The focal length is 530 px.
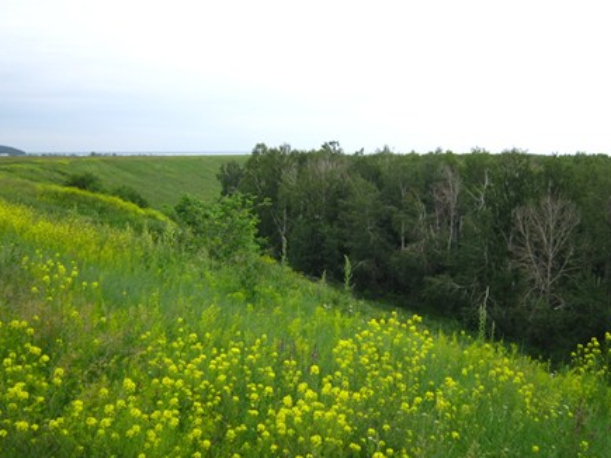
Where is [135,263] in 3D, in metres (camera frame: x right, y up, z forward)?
(-2.57, -0.52, 8.04)

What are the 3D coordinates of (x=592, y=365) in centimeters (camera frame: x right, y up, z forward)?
(378, -180, 713)

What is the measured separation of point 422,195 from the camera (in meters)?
45.8

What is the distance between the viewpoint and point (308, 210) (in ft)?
163

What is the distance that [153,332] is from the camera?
15.8ft

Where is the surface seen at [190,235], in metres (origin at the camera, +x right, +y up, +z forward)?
(-2.60, -0.14, 11.94)

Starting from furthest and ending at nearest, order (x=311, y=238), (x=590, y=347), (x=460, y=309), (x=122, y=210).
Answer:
(x=311, y=238) → (x=460, y=309) → (x=122, y=210) → (x=590, y=347)

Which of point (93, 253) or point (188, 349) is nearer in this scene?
point (188, 349)

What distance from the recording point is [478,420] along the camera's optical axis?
4523 millimetres

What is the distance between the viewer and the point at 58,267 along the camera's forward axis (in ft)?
20.7

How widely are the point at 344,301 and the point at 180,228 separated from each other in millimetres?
6821

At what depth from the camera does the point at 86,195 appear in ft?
83.1

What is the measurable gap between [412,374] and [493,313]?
3024 cm

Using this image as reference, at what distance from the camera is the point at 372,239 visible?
44625 millimetres

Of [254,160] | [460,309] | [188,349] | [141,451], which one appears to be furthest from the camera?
[254,160]

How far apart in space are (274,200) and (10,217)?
1875 inches

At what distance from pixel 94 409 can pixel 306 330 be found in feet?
10.5

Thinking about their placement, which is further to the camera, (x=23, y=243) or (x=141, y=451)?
(x=23, y=243)

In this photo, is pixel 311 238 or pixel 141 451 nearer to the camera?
pixel 141 451

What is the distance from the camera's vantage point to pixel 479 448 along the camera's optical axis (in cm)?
385

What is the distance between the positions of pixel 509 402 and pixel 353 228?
40993 mm

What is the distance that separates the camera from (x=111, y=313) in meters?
5.02

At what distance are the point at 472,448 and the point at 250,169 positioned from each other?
6009 centimetres
